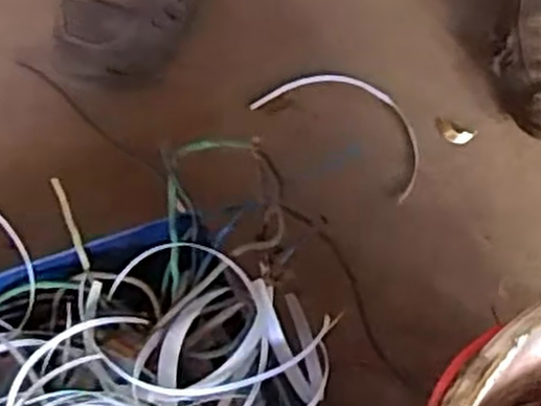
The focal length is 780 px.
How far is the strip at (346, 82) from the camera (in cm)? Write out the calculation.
Edge pixels: (258, 96), (411, 193)
Actual size ≈ 14.5 cm
Size in the image = √((411 − 258)² + (193 − 96)²) = 181 px
Distance from the camera = focal length × actual size / size in the image = 780 × 14.5 / 181 = 62.5 cm
